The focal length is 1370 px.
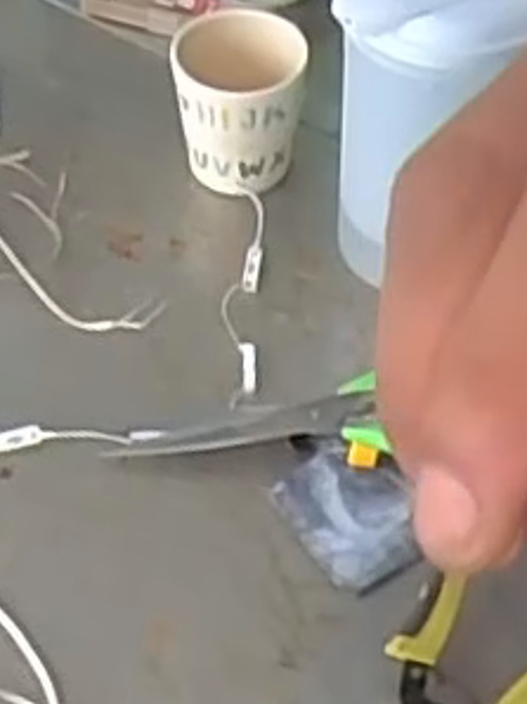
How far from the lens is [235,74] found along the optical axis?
738mm

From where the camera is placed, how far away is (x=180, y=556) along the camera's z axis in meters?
0.627

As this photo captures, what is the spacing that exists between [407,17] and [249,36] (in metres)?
0.172

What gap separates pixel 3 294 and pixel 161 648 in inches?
8.58

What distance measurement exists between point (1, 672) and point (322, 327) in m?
0.236

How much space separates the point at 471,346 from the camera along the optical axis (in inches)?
5.97

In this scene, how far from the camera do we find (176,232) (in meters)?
0.763

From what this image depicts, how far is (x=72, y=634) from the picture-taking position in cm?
60.1

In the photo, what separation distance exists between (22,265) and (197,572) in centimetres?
20.8

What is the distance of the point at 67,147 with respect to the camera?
0.788 metres

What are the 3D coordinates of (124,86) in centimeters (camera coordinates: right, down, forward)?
(-8.5, -16.3, 82.9)

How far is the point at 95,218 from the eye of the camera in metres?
0.765

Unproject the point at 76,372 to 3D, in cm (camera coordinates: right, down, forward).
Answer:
(-9.5, 1.0, 70.5)

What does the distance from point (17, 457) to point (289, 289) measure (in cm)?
16.8

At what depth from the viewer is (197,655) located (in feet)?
1.960

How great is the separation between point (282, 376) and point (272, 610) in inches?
5.22

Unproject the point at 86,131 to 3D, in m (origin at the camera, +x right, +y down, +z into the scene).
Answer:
(-0.104, -0.130, 0.801)

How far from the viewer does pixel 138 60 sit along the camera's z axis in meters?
0.846
